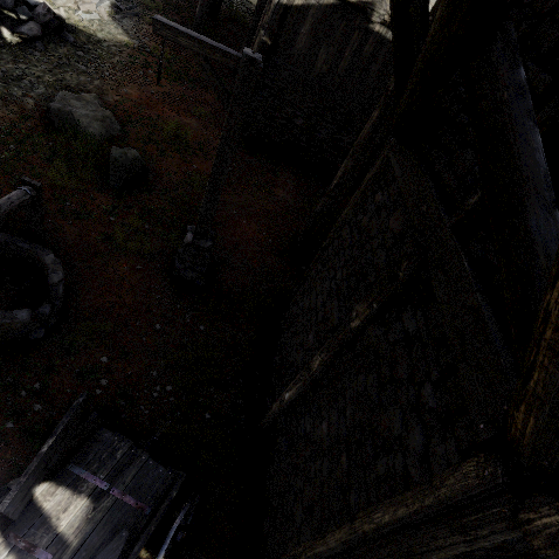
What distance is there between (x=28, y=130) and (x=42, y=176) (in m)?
1.65

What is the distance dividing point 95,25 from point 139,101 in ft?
13.7

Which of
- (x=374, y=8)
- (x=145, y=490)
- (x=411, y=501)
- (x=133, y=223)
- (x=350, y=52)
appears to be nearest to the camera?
(x=411, y=501)

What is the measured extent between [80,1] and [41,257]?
12.4 meters

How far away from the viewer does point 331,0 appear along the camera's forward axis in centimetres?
1102

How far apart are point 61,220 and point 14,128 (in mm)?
3109

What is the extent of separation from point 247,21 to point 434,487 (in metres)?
23.6

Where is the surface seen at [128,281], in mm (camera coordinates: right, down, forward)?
(-3166, 98, 8274)

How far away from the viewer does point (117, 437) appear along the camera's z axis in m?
5.59

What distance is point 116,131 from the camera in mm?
11100

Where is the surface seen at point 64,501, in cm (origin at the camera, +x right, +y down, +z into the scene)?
(-273, 287, 486)

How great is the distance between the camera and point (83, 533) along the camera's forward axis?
183 inches

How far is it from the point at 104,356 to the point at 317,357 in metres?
4.04

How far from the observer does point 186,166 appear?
11.4 m

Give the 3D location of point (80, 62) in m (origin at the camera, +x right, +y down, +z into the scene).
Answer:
(-6.02, -6.55, 12.59)

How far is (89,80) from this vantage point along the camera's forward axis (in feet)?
39.9

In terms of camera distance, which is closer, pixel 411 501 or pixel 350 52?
pixel 411 501

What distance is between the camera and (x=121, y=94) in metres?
12.4

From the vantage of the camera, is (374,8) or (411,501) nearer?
(411,501)

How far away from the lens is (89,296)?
7729mm

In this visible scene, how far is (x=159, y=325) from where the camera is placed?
784 cm

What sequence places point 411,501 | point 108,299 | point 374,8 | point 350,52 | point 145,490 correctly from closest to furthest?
1. point 411,501
2. point 145,490
3. point 108,299
4. point 374,8
5. point 350,52
